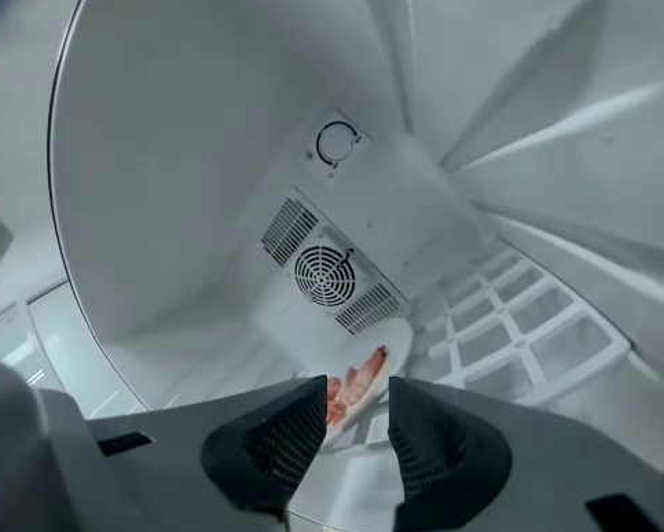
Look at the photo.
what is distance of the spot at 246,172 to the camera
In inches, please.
approx. 8.2 inches
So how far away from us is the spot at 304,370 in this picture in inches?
approx. 13.1 inches
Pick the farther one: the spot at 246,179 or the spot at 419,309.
the spot at 246,179
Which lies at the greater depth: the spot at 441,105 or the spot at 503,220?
the spot at 503,220
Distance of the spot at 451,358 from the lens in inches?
approx. 4.0 inches
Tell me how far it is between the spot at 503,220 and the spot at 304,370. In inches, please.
approx. 13.7 inches
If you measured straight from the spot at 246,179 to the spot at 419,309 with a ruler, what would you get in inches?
approx. 9.0 inches
